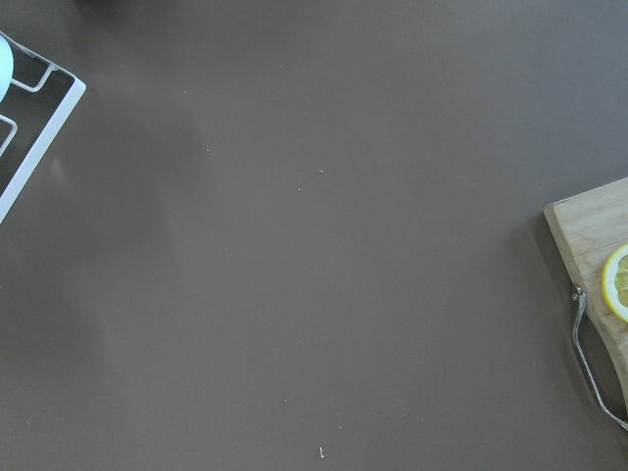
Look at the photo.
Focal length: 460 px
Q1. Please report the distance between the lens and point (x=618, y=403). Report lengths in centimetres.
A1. ~31.6 cm

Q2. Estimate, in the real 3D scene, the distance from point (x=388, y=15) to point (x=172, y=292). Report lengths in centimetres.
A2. ~27.7 cm

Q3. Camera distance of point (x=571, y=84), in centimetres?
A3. ~35.0 cm

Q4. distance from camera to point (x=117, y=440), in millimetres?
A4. ~334 mm

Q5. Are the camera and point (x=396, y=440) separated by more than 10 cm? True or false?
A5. true

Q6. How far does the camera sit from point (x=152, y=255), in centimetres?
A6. ~35.1 cm

